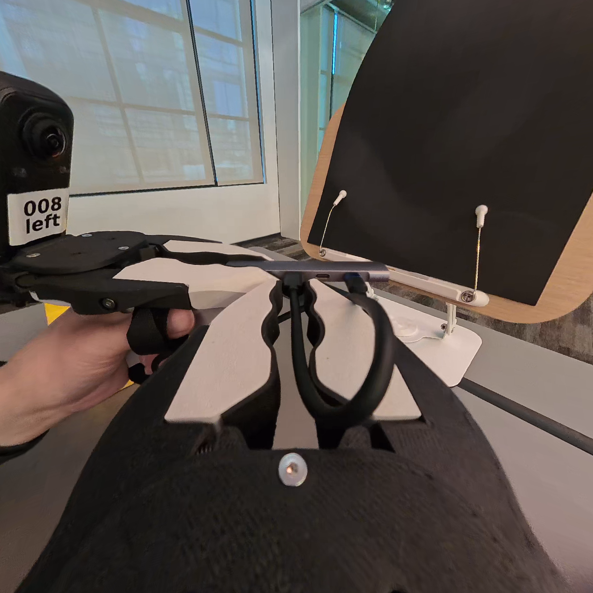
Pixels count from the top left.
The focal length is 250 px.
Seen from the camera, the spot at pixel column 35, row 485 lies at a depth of 9.1 inches.
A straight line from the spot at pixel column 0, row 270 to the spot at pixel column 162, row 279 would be 3.3 inches long.
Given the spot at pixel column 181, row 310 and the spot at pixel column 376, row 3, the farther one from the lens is the spot at pixel column 376, row 3.
